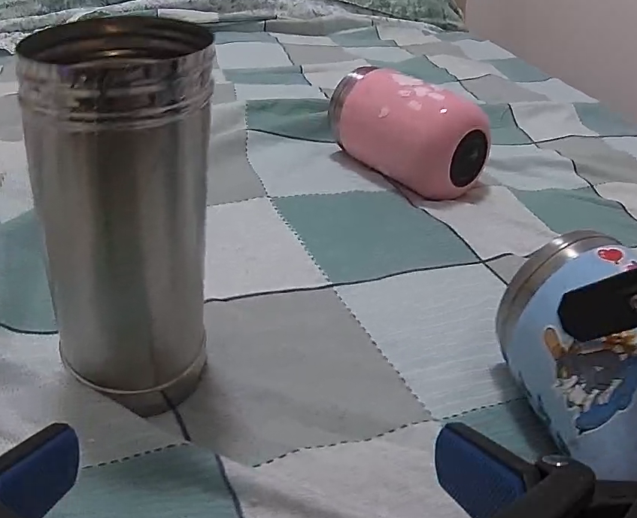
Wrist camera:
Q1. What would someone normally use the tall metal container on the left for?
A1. Holding drinks

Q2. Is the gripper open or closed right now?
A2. The gripper is open.

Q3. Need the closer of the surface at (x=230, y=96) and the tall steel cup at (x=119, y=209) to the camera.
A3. the tall steel cup at (x=119, y=209)

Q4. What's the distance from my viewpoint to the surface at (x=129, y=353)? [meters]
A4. approx. 0.201 meters

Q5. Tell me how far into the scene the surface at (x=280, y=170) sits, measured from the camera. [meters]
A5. approx. 0.427 meters

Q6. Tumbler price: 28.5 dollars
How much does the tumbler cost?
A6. 28.5 dollars

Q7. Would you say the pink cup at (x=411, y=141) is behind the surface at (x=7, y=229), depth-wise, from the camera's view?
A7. yep

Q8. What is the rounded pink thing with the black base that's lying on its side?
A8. A pink cup or tumbler

